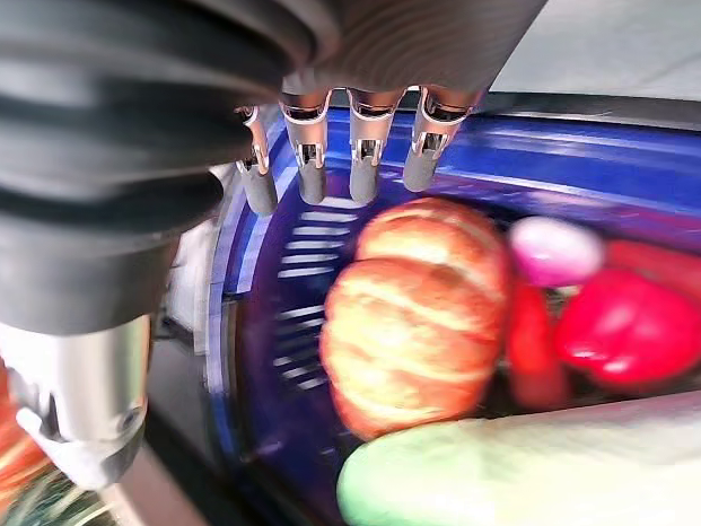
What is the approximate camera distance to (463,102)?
0.103 metres

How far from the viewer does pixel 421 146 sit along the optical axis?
14.4cm

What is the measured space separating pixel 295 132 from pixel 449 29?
0.265ft

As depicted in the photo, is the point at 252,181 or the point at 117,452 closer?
the point at 117,452

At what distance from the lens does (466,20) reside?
0.069 metres

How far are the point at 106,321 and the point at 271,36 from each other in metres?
0.056

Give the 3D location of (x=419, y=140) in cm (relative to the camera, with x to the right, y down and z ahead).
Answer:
(2.6, -4.7, 14.1)

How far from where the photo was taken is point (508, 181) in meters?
0.183

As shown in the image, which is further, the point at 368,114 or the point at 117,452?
the point at 368,114

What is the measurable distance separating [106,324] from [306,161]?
11.1 cm

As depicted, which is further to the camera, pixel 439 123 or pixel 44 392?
pixel 439 123

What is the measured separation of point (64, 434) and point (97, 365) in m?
0.025

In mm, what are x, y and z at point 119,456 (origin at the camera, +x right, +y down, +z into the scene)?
(-62, 52, 91)

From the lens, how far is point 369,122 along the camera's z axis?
0.130m

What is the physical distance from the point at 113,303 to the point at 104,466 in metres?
0.062

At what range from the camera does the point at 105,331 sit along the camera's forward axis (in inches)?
2.53

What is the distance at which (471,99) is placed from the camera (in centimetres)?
10.3

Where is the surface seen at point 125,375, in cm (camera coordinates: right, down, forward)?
(-4.7, 2.3, 7.2)

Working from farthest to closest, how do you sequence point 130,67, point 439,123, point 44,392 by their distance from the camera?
point 439,123 > point 44,392 > point 130,67

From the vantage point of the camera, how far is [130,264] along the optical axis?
0.195 feet

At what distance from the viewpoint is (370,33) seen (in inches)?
2.66

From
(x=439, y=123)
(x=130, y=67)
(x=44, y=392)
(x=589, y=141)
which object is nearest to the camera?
(x=130, y=67)
